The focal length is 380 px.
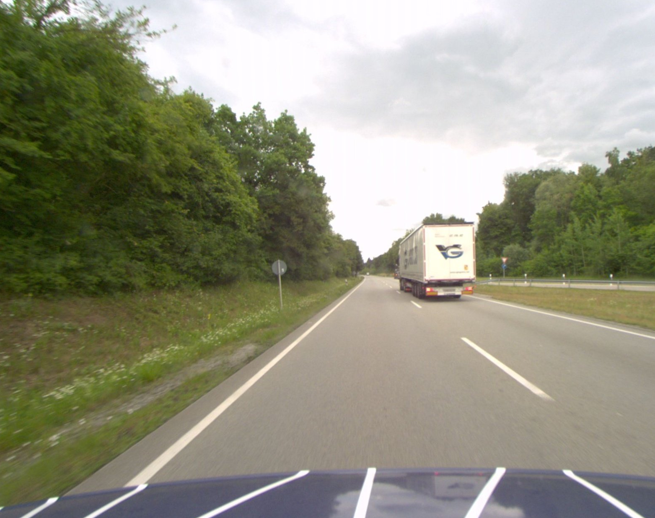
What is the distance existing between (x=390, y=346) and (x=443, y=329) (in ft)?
9.01

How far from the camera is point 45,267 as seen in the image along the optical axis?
31.6 ft

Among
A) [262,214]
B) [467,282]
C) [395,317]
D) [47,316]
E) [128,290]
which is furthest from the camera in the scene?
[262,214]

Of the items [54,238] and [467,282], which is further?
[467,282]

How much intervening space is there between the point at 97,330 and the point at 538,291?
1147 inches

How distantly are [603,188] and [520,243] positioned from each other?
57.5 ft

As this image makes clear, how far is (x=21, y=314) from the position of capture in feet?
27.9

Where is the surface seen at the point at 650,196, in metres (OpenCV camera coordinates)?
(52.76, -10.11, 56.60)

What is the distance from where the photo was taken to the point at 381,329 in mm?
11107

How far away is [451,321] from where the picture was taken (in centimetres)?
1198

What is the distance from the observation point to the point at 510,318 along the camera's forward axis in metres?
12.2

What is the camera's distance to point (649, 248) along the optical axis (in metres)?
41.0

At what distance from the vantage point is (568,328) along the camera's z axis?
9.63 metres

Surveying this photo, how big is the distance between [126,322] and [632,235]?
56677 millimetres

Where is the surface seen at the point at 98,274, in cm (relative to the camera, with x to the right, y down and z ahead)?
(-598, 45, 1100)

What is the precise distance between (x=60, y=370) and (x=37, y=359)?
439mm

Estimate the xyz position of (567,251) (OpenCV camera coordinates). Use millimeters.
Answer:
(36618, -1059, 53858)

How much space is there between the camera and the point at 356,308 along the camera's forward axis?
1768 centimetres

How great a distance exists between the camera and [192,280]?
16.0m

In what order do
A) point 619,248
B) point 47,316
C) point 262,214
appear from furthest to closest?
point 619,248, point 262,214, point 47,316

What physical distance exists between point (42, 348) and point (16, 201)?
350 centimetres

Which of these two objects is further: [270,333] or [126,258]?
[126,258]

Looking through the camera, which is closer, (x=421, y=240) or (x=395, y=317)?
(x=395, y=317)
